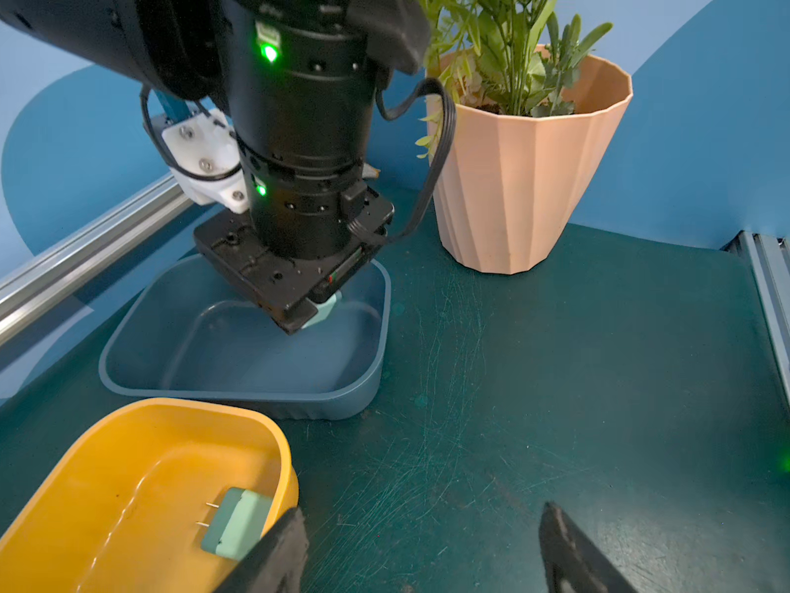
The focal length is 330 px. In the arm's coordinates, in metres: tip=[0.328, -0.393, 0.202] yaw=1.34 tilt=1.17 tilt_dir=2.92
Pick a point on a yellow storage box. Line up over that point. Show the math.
Yellow storage box: at (107, 488)
Where the gripper would land: (427, 567)
Error right in the picture ≈ -0.230 m
Error up in the picture ≈ 0.042 m
Picture right, in the arm's axes = (cos(yaw), sin(yaw)) = (cos(1.34), sin(1.34)) = (0.229, 0.973)
Picture up, in the arm's axes = (-sin(yaw), cos(yaw)) = (-0.973, 0.229)
Move = error right × picture right + error up × picture up = -0.230 × (0.229, 0.973) + 0.042 × (-0.973, 0.229) = (-0.094, -0.214) m
New position = tip + move = (0.328, -0.393) + (-0.094, -0.214) = (0.234, -0.607) m
Length of the move = √((-0.094)² + (-0.214)²) = 0.234 m
Already lined up (within 0.02 m)? 0.234 ≥ 0.02, so no
